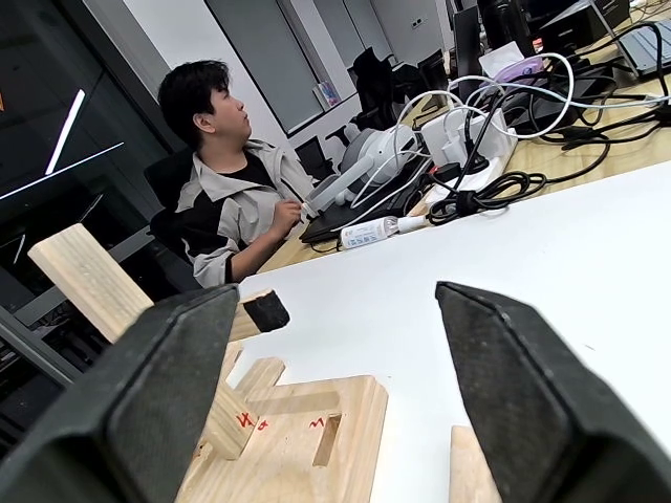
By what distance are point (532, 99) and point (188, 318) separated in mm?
683

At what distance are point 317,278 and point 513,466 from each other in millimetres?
455

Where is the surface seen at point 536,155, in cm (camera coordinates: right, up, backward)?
(29.8, 17.0, -47.1)

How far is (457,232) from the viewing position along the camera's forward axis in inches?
15.64

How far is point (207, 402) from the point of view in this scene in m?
0.079

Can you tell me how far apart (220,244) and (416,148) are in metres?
0.570

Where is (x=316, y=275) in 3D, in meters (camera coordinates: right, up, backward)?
(-0.031, -0.007, -0.527)

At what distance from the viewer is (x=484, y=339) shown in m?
0.072

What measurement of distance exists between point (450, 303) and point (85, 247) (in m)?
0.255

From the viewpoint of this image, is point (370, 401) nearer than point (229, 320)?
No

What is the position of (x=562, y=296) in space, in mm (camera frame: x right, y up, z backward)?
(174, -19, -243)

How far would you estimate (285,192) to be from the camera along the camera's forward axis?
96.8 centimetres

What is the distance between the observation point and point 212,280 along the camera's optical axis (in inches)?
34.05

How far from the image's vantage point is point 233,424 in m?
0.265

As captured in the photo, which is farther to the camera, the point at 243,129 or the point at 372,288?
the point at 243,129

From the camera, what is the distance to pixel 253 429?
275mm

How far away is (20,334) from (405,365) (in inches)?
55.56

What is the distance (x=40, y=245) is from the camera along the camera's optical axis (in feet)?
0.689

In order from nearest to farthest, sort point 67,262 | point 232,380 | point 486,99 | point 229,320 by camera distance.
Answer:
point 229,320 < point 67,262 < point 232,380 < point 486,99

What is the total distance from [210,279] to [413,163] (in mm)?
596

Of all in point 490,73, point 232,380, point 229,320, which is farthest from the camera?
point 490,73

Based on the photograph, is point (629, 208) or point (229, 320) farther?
point (629, 208)

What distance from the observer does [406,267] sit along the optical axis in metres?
0.396
